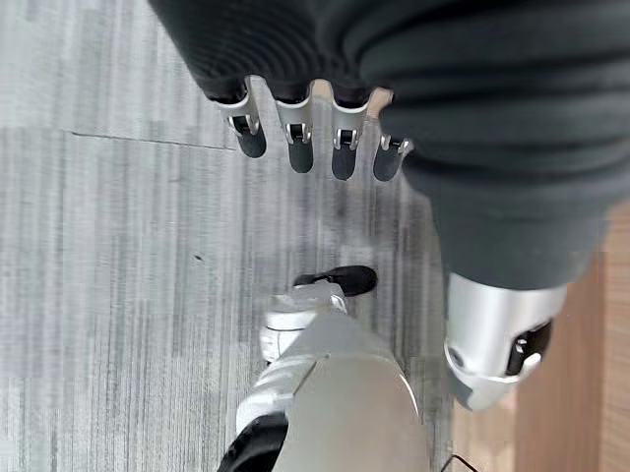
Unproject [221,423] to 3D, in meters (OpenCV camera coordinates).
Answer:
(-0.209, 0.352, 0.647)

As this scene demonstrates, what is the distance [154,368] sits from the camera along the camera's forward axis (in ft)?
2.057

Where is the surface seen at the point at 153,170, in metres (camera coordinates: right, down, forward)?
(-0.344, -0.168, 0.631)

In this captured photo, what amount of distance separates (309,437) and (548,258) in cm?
13.5

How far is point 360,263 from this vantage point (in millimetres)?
700

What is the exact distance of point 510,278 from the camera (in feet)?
0.225

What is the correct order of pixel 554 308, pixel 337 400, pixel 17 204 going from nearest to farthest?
pixel 554 308 < pixel 337 400 < pixel 17 204

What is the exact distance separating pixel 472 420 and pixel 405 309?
11.05 inches

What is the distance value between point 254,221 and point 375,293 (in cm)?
31.3

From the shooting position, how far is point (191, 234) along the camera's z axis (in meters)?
0.641

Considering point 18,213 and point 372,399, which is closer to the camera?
point 372,399

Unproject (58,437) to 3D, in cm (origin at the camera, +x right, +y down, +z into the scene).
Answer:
(-51.1, 35.5, 59.8)

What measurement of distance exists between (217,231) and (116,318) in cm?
25.7

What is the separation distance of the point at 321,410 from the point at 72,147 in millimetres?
722

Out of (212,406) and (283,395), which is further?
(212,406)

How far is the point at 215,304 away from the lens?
0.647 meters

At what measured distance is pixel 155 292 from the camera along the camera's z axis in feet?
2.063

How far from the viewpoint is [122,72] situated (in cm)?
62.3

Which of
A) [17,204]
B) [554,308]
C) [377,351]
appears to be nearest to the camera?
[554,308]

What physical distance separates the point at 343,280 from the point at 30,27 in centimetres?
80.7

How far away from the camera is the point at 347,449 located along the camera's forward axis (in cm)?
14.4

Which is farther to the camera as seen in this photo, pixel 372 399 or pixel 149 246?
pixel 149 246

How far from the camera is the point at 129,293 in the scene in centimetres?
62.1
